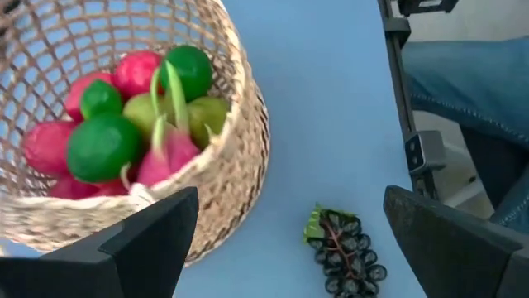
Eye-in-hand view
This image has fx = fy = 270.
(1) Which side of the frame, left or right, holds the basket seen at (x=69, y=37)?
Solution: left
(2) From the wrist camera's view, which side of the pink fruit seen at (x=45, y=141) faces away from the gripper: right or left?
Solution: left
(3) If the camera had to dodge the pink fruit seen at (x=45, y=141), which way should it dodge, left or right?
Solution: right
